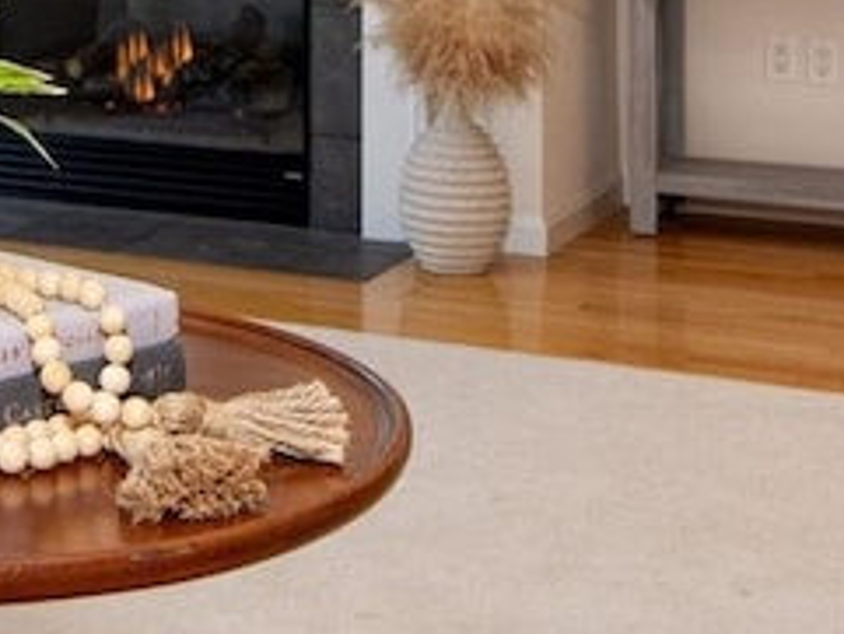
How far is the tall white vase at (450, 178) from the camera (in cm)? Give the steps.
Edge pixels: (454, 104), (454, 276)
True size ≈ 36.7 cm
Size in pixels = 276 - 104 = 172 px
Focal length ≈ 2080 px
Distance from the camera = focal length * true size / size in pixels = 2080 * 36.7 / 172 = 443.8 cm
